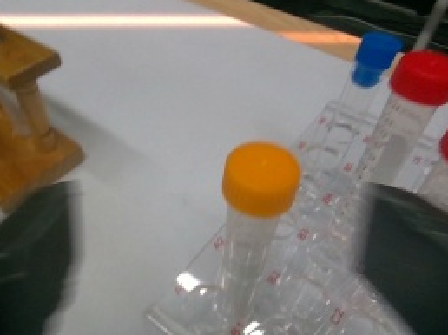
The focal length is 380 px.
Q: What gripper opening do I need for the orange cap at pixel (261,169)?
A: 2.0 cm
Q: the depth at the orange cap at pixel (261,169)?
A: 10.3 cm
Q: What is the Euclidean distance between the blue cap at pixel (381,45) and the orange cap at pixel (261,169)?
A: 10.1 cm
Q: Could you estimate how far the blue cap at pixel (381,45) is from the camera?
A: 15.9 cm
